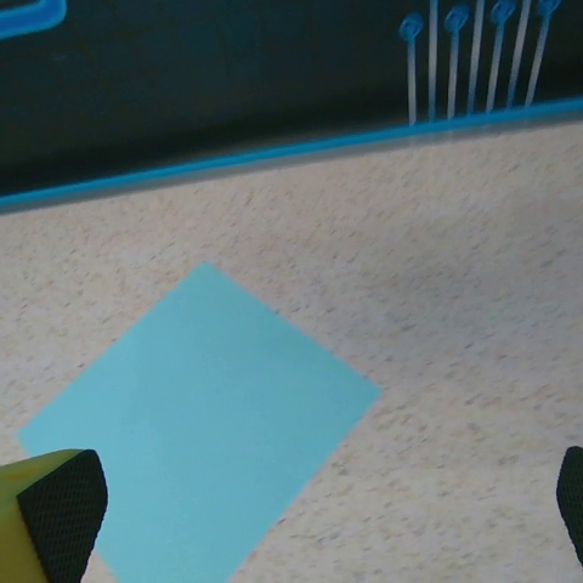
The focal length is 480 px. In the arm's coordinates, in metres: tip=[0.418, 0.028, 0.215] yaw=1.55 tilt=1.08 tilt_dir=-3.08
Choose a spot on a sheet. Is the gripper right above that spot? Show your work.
Sheet: pixel (196, 419)
Going straight down, the gripper lands at: (386, 572)
Offset right in the picture ≈ -0.124 m
Offset up in the picture ≈ 0.093 m
Picture right, in the arm's axes = (cos(yaw), sin(yaw)) = (cos(1.55), sin(1.55)) = (0.021, 1.000)
Picture up, in the arm's axes = (-sin(yaw), cos(yaw)) = (-1.000, 0.021)
Move = offset right * picture right + offset up * picture up = -0.124 * (0.021, 1.000) + 0.093 * (-1.000, 0.021) = (-0.096, -0.122) m
Goal = tip + move = (0.418, 0.028) + (-0.096, -0.122) = (0.322, -0.094) m
Length of the move = sqrt((-0.096)^2 + (-0.122)^2) = 0.155 m
Lined up (within 0.02 m)? 0.155 >= 0.02, so no
